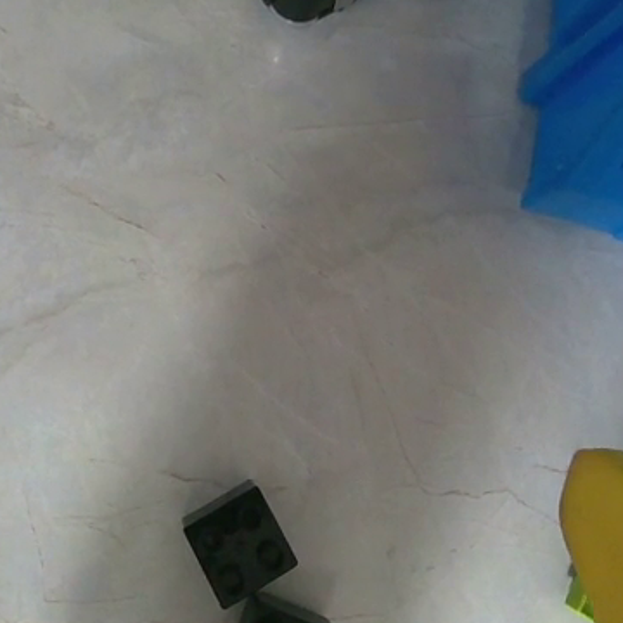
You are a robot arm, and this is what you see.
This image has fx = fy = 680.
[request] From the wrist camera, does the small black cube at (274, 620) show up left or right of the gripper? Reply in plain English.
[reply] Relative to the gripper, the small black cube at (274, 620) is on the right.
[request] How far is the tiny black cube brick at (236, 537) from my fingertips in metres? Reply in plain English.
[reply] Measured from the fingertips, the tiny black cube brick at (236, 537) is 0.171 m away.
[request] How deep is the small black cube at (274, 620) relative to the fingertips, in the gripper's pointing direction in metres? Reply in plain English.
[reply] The fingertips would draw level with the small black cube at (274, 620) after a forward move of 0.085 m.
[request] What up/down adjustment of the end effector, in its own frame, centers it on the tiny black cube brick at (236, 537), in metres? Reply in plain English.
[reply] The up/down offset of the tiny black cube brick at (236, 537) from the tool axis, in gripper coordinates, is 0.135 m down.
